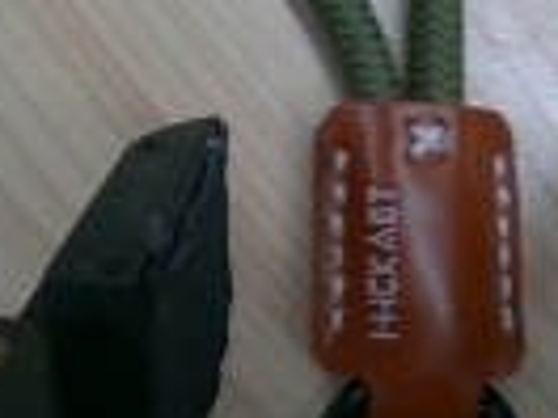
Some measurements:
keychain in view	Y
